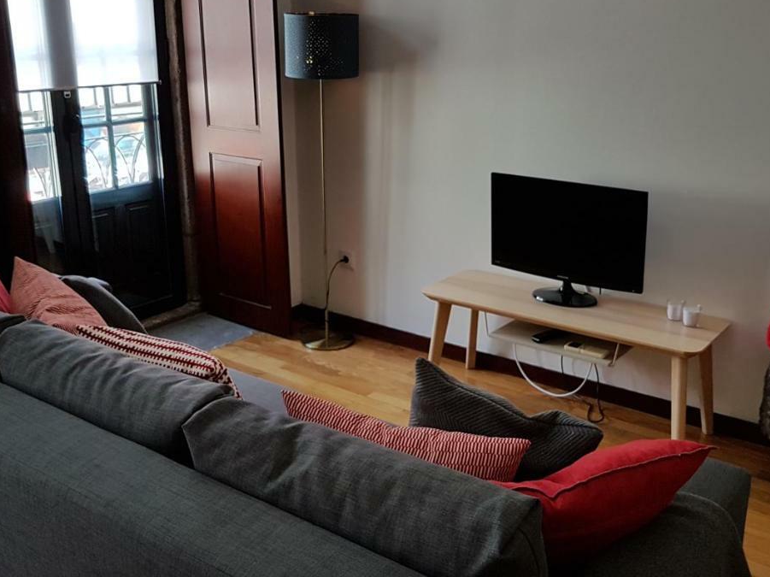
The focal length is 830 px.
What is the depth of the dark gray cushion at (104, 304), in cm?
256.8
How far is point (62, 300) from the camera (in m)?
2.330
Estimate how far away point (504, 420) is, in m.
1.652
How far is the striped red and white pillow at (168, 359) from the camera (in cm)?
197.6
